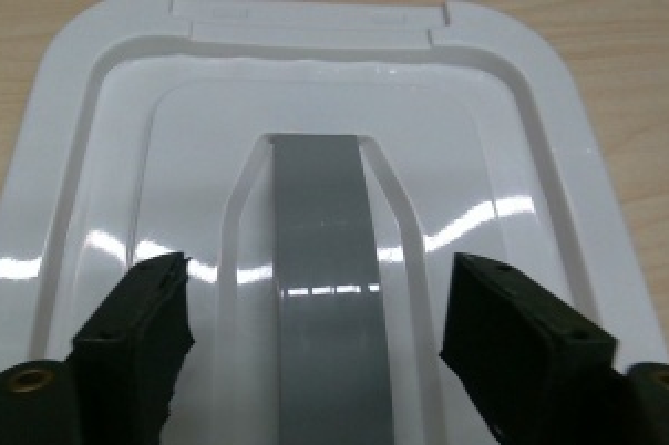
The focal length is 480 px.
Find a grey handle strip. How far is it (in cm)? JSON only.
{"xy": [337, 421], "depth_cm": 10.4}
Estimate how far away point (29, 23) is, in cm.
16.7
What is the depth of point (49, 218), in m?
0.132
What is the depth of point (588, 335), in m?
0.067
